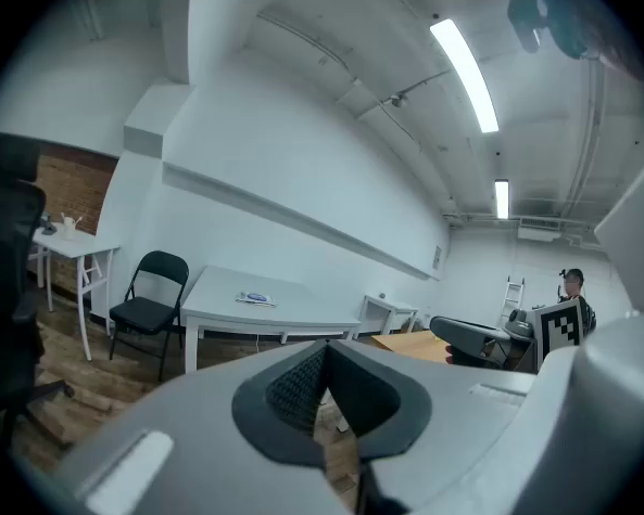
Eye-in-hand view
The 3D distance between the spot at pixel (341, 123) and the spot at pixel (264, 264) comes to 6.1 ft.
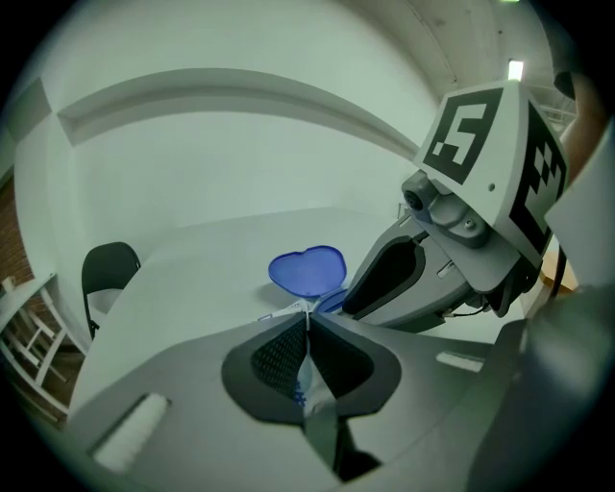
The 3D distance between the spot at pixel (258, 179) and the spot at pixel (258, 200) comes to 0.4 ft.
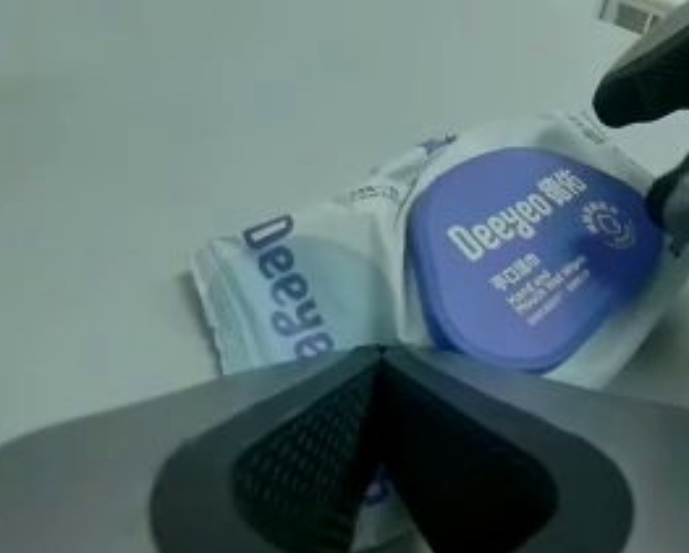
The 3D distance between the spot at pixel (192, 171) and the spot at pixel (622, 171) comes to 0.6 ft.
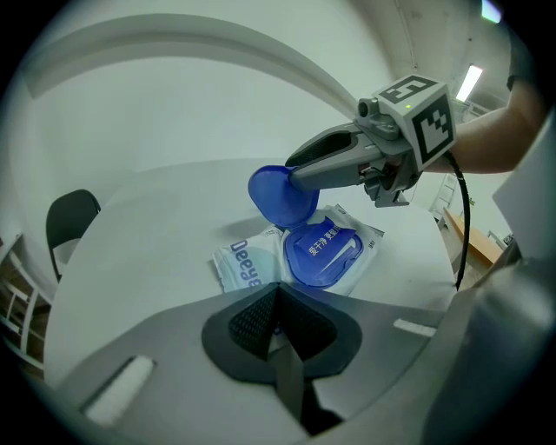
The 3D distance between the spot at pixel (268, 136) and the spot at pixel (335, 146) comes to 2.6 ft.
